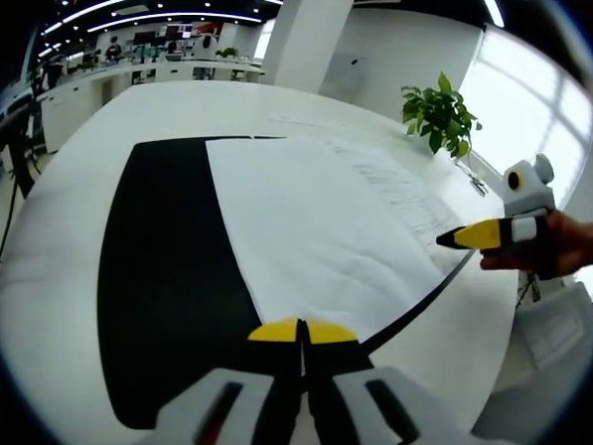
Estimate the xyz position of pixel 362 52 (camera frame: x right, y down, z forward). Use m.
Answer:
(1.020, -2.703, 2.376)

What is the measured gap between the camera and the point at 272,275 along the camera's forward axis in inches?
5.64

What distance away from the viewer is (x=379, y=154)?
41.4 cm

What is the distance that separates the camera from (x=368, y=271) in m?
0.165

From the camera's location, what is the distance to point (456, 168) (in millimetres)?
856

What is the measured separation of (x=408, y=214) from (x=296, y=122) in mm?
321

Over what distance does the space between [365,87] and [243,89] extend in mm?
2746

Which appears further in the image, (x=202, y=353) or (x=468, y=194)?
(x=468, y=194)

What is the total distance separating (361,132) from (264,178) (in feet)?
1.498

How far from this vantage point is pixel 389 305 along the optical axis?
5.71 inches

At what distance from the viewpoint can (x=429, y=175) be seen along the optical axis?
484 mm

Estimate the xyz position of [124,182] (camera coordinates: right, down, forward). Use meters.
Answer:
(-0.186, -0.043, 0.166)

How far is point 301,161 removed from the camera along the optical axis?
27.8cm

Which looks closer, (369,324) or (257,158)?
(369,324)

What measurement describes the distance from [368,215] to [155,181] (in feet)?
0.770

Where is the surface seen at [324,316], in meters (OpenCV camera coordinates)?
(0.018, 0.063, 0.129)

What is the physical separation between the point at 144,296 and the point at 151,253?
0.114 ft

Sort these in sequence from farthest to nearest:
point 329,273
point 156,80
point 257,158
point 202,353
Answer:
point 156,80, point 257,158, point 329,273, point 202,353

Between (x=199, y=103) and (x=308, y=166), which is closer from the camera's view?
(x=308, y=166)

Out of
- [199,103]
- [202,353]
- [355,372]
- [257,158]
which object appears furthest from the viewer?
[199,103]

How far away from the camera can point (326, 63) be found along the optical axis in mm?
2333

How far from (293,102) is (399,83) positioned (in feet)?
8.224

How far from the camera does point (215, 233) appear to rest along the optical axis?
6.23 inches
